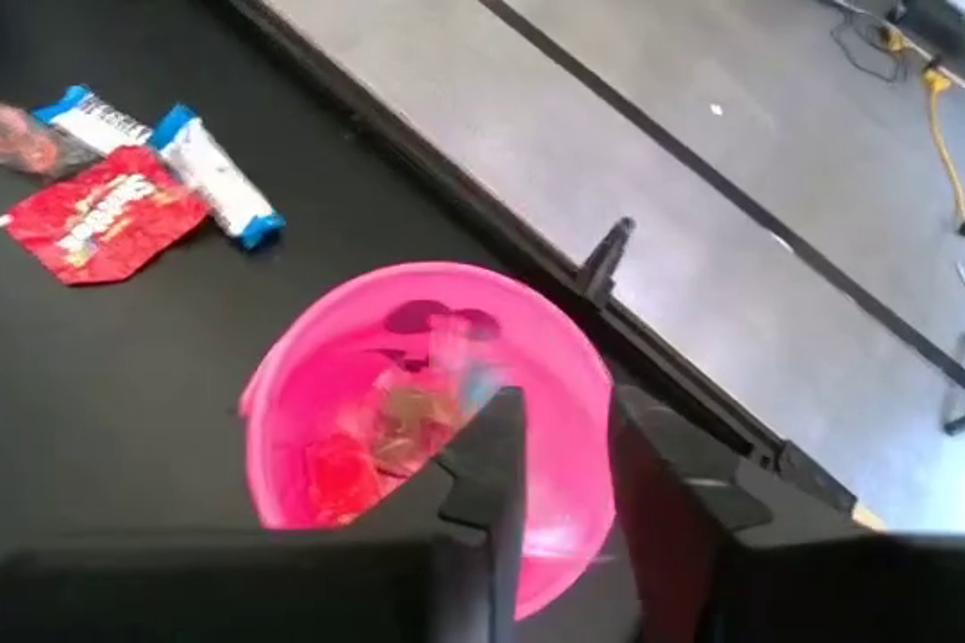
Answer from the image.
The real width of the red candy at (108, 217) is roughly 8.2cm.
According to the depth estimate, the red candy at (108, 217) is 32.7cm from the camera.
